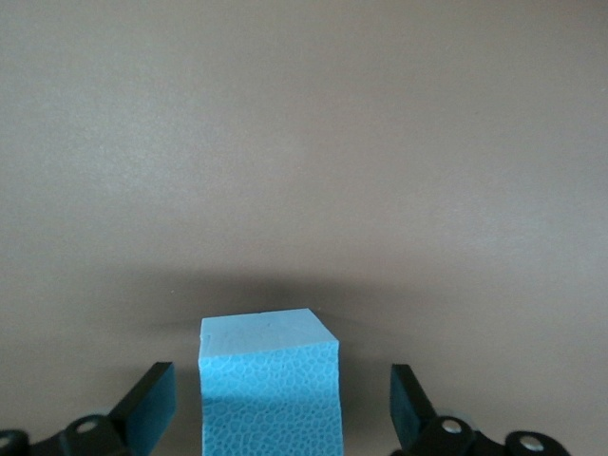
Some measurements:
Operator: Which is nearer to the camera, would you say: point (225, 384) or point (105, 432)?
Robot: Point (105, 432).
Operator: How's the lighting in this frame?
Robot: Dim and soft, with diffuse shadows
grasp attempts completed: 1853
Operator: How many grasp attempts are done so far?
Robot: 1853 grasp attempts have been completed.
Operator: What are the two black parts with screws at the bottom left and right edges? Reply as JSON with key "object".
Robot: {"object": "gripper fingers"}
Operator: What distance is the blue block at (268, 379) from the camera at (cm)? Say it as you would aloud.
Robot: Fourteen centimetres.
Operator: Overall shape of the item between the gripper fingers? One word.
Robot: Cuboid
